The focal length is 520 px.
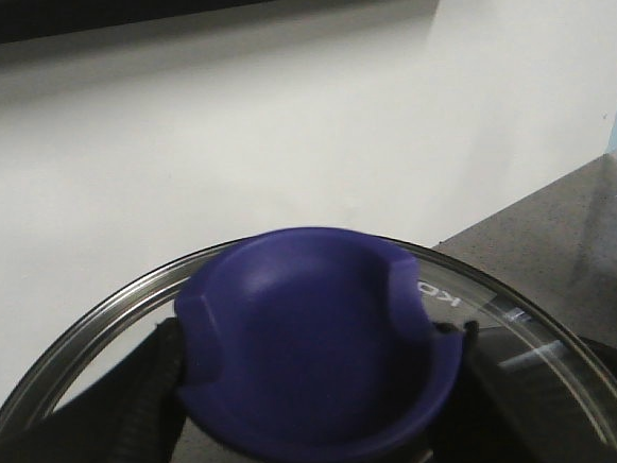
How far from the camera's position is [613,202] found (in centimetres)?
65.9

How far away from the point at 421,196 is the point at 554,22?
0.770ft

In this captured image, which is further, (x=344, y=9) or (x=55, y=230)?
(x=344, y=9)

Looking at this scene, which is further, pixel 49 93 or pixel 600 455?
pixel 49 93

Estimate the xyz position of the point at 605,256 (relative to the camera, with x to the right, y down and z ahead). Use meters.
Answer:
(0.322, 0.027, 0.573)

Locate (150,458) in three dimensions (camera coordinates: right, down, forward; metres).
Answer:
(-0.026, 0.037, 0.089)

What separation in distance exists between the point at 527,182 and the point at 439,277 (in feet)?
1.753

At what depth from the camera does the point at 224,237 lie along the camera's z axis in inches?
15.86

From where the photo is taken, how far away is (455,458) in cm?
9.7

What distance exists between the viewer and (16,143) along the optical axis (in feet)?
0.933

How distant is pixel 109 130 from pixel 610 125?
705mm

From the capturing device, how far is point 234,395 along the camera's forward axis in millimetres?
97

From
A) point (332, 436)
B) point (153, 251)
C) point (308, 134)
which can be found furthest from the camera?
point (308, 134)

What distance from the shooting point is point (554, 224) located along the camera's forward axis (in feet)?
2.047

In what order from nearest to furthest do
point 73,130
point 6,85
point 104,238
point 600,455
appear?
point 600,455
point 6,85
point 73,130
point 104,238

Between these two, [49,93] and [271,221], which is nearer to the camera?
[49,93]

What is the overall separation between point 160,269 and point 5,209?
0.153 m

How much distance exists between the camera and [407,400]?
0.096 m

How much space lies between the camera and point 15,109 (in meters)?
0.277

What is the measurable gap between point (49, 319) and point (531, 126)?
0.536 m

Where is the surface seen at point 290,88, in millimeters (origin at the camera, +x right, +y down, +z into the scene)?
(-13, -104, 379)

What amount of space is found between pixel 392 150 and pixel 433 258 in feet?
0.968

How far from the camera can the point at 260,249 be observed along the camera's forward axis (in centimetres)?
11.7
